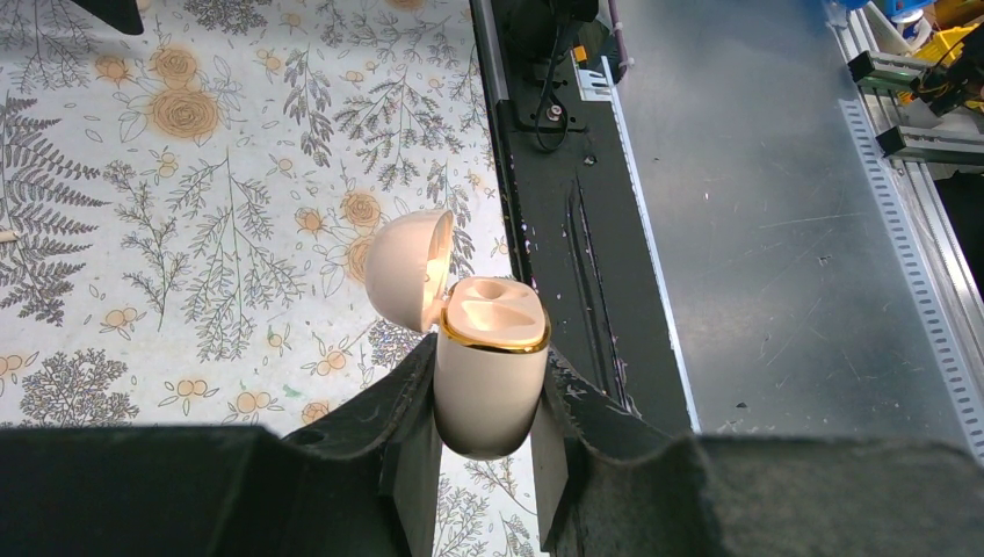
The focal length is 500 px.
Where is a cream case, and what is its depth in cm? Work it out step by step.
Position in the image: (490, 319)
Edges: (409, 213), (525, 435)
Apparent span = √((525 − 409)² + (435 − 213)²) = 250 px
Actual span ≈ 5.1 cm
Distance = focal length × actual span ÷ apparent span = 500 × 5.1 ÷ 250 = 10.2 cm
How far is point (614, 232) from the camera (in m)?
0.45
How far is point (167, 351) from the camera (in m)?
0.31
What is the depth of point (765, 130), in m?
0.56
